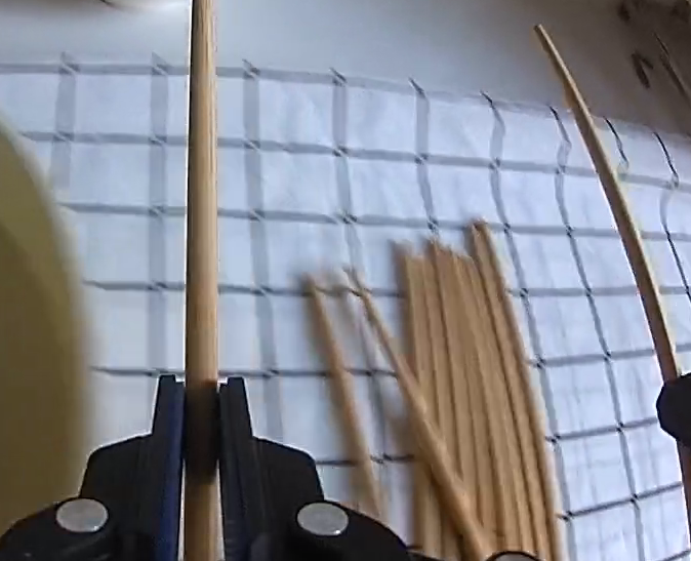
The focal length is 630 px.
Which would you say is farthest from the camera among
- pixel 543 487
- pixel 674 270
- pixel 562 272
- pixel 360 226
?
pixel 674 270

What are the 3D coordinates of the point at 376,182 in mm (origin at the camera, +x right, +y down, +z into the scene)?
(17, -51, 326)

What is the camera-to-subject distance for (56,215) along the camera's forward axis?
0.176 meters

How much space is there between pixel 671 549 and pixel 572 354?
12.4cm

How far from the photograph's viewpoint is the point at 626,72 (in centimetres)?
47.8

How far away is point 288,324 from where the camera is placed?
0.275 metres

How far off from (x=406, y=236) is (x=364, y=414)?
9.6cm

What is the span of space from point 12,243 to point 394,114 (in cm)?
20.6

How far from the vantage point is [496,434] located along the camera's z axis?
0.278 m

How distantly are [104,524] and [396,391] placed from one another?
0.692 feet

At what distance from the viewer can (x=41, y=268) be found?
0.216m

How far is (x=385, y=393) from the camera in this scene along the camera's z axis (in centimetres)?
27.5

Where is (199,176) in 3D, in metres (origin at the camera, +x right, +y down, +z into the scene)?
(-0.036, -0.026, 0.151)

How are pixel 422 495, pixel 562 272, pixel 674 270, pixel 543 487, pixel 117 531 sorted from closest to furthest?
pixel 117 531
pixel 422 495
pixel 543 487
pixel 562 272
pixel 674 270

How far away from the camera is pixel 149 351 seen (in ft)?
0.817

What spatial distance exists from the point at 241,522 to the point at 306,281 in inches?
8.19

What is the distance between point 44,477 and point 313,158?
0.202m

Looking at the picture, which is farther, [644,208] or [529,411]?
[644,208]

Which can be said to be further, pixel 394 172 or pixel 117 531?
pixel 394 172

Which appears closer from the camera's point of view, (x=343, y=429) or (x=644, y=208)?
(x=343, y=429)

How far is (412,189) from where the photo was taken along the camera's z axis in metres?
0.332

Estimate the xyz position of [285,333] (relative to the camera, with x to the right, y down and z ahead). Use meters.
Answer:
(-0.026, 0.023, 0.272)

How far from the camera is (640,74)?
0.481m
